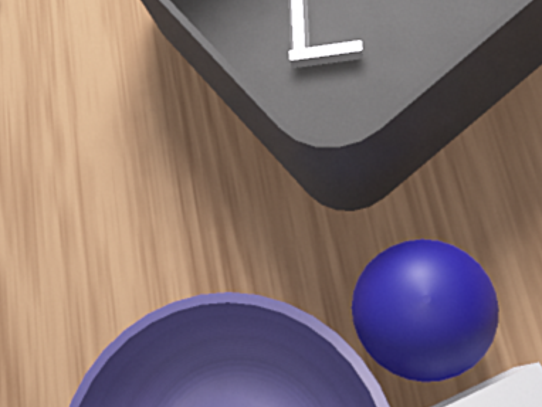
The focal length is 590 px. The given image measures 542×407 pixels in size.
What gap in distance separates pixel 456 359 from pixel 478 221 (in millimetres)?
57

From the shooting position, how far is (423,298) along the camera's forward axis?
0.484 feet

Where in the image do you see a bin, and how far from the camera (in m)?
(385,0), 0.218 m

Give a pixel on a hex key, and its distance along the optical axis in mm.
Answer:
(301,6), 217 mm

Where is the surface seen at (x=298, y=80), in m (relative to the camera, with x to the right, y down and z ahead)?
(0.010, -0.044, 0.215)

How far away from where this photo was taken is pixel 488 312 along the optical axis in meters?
0.151

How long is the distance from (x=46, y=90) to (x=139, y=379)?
126 millimetres

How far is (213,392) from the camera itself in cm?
18.6

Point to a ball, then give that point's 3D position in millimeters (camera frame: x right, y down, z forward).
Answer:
(424, 311), at (38, 27, 147)

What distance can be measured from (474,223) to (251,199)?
7.5 cm

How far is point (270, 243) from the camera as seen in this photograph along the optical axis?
0.662ft

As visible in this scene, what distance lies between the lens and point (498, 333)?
179mm

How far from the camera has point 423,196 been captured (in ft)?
0.644

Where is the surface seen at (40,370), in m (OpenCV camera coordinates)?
(-0.081, 0.059, 0.204)

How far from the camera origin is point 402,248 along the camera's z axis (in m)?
0.160

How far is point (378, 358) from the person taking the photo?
158 mm
